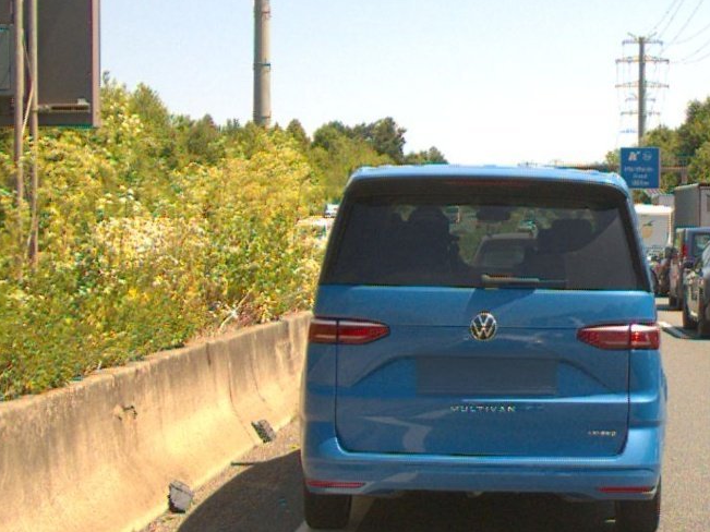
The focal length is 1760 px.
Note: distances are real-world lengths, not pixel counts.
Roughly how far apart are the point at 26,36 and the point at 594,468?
465cm

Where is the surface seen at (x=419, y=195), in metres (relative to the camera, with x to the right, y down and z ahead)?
(0.32, -0.33, 8.68)

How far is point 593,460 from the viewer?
8.42 m

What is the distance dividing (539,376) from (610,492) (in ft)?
2.31

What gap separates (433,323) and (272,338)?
640 centimetres

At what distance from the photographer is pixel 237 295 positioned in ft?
48.5

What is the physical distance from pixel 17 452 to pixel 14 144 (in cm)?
327

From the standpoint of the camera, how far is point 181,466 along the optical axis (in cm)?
1057

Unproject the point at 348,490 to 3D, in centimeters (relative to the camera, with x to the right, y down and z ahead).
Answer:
(-3, 103, 855)

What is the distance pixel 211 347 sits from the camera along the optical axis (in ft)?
39.8

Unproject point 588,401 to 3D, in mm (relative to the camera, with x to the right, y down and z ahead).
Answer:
(1127, 628, 8456)

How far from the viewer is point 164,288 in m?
11.8

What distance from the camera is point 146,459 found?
996 cm

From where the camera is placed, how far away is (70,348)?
8706 millimetres

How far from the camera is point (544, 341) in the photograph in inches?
334

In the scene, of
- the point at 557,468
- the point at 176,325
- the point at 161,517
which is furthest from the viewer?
the point at 176,325

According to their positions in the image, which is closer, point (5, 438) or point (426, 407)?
point (5, 438)

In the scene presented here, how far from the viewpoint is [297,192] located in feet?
62.4

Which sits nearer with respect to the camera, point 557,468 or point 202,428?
point 557,468

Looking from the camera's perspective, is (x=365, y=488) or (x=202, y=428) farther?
(x=202, y=428)

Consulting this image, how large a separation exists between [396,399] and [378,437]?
7.7 inches

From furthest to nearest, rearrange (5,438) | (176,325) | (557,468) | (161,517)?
(176,325) → (161,517) → (557,468) → (5,438)

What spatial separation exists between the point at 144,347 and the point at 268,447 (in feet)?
9.26
